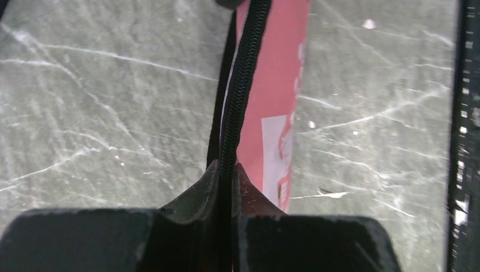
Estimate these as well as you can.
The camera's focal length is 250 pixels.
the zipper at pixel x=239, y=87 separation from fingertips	5 cm.
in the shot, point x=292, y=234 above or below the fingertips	Below.
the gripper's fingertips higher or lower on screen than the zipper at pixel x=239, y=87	Lower.
